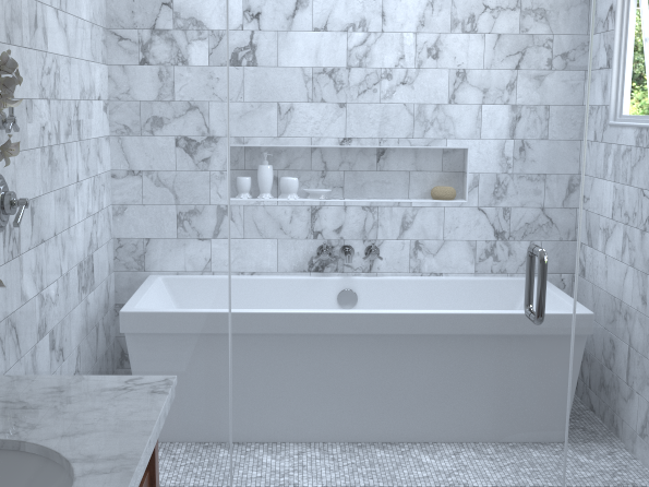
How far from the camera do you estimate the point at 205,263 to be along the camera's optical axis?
6287 millimetres

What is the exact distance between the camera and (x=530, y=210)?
639cm

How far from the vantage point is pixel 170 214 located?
21.0ft

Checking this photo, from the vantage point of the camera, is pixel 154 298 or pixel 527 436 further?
pixel 154 298

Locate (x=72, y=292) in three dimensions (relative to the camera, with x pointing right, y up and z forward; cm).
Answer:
(-147, -28, 564)

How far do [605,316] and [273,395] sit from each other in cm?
212

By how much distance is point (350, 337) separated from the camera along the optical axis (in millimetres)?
5351

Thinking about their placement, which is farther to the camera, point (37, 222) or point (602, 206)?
point (602, 206)

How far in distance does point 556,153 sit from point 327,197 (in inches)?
61.6

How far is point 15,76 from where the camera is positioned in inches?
68.7

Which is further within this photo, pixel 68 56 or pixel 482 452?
pixel 68 56

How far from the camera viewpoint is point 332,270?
620 cm

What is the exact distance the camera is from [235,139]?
6502 mm

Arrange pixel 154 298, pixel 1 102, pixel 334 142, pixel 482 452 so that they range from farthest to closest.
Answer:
pixel 334 142, pixel 154 298, pixel 482 452, pixel 1 102

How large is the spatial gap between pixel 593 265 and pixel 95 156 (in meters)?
3.27

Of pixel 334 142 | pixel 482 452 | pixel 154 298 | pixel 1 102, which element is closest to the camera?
pixel 1 102

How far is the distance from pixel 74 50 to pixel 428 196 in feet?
8.10

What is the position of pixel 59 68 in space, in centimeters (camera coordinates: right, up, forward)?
(-163, 108, 602)

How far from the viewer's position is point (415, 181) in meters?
6.47

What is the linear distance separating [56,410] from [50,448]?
0.23 metres

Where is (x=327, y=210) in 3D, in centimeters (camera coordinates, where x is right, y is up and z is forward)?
(2, 21, 631)

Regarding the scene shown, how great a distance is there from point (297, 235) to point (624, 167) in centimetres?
209

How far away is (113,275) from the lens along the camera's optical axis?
6386 millimetres
